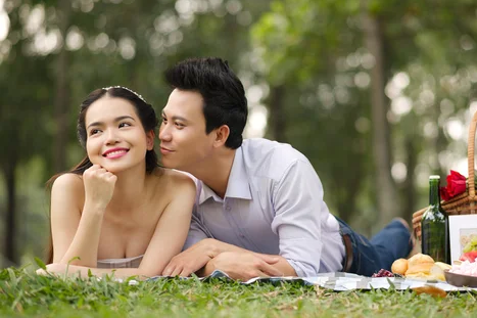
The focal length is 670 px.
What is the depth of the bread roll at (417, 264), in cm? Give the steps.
Endpoints: (407, 262), (434, 262)
Physical size ≈ 17.7 cm
Apparent size = 434 - 407 = 27 px
Distance from the camera = focal length × physical size / apparent size = 670 × 17.7 / 27 = 439.2 cm
